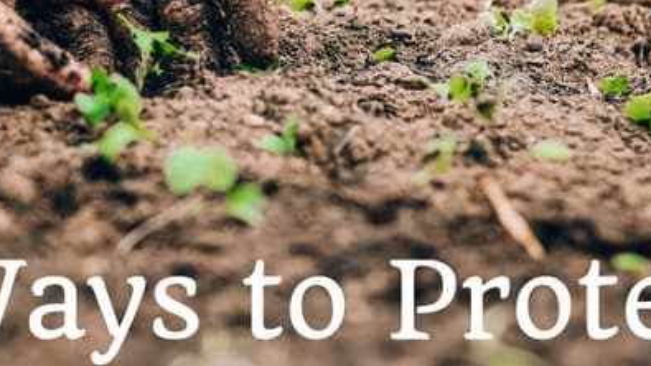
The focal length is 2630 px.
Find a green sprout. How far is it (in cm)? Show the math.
Position in the image: (215, 180)
Endpoints: (170, 157), (264, 210)
Span in pixels = √((264 − 170)² + (210 − 157)²) = 108 px
True span ≈ 4.4 cm
Depth = focal length × true span ÷ span in pixels = 2630 × 4.4 ÷ 108 = 107.1 cm
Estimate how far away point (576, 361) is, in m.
0.986
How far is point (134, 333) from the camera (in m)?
1.008
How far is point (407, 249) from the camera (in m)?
1.072
